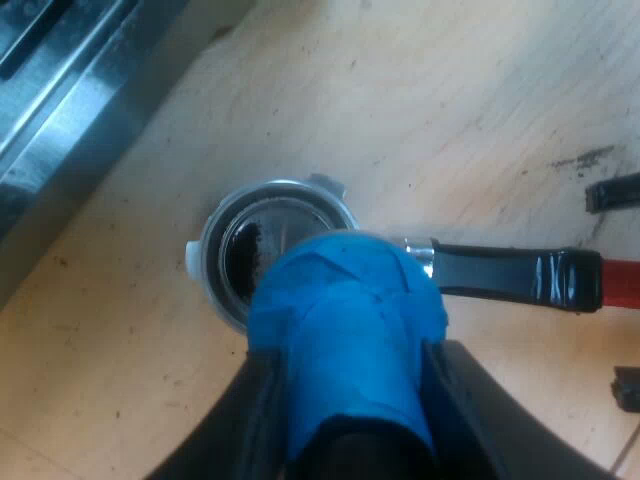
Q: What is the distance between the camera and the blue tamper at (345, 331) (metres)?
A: ~0.115 metres
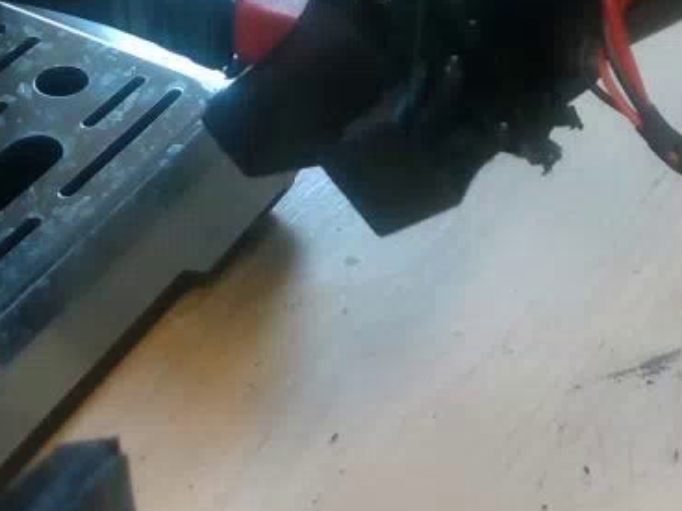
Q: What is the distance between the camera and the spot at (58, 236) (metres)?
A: ~0.364 metres
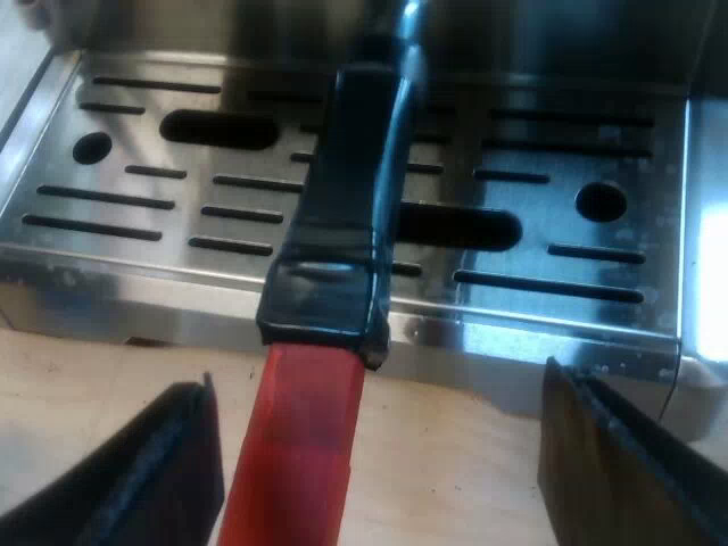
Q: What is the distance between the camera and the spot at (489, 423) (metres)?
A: ~0.291 metres
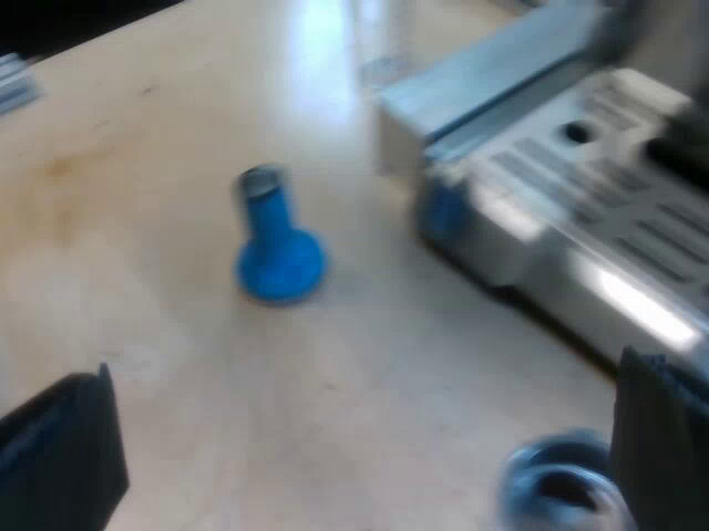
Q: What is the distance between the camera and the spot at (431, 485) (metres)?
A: ~0.302 metres
